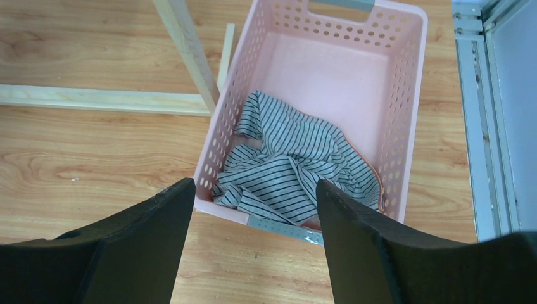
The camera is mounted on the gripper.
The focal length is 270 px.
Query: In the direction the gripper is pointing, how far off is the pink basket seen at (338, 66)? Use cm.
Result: 27.0 cm
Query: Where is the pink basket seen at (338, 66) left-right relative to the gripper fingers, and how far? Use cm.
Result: 11.1 cm right
